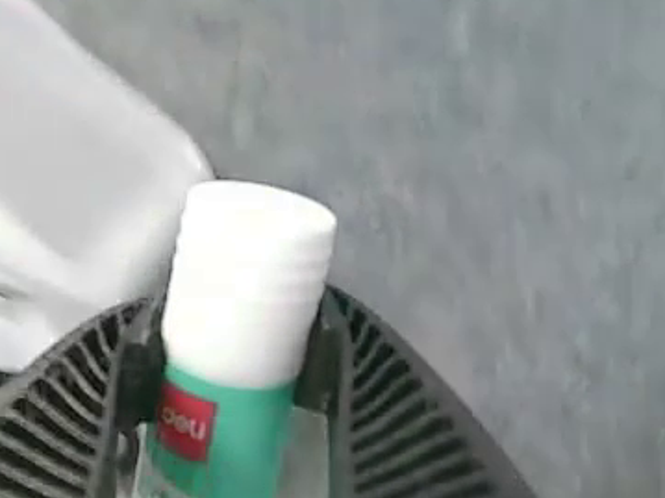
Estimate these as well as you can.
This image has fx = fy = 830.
Point (52, 12) to point (582, 493), how far?
A: 0.312 m B: 0.564 m
Answer:
A: 0.312 m
Judging by depth only, is point (432, 139) nearer to the viewer than point (297, 237)?
A: No B: Yes
Answer:
A: No
Is point (499, 408) out past 0.2 m from the camera?
A: No B: Yes
Answer:
B: Yes
Is point (102, 0) further back in the scene than point (582, 493)?
A: No B: Yes
Answer:
B: Yes
please estimate depth for point (52, 12)
A: 0.717 m B: 0.389 m
Answer:
B: 0.389 m
Estimate how far from the lens point (636, 74) is.
A: 0.231 m B: 0.415 m C: 0.128 m
Answer:
B: 0.415 m
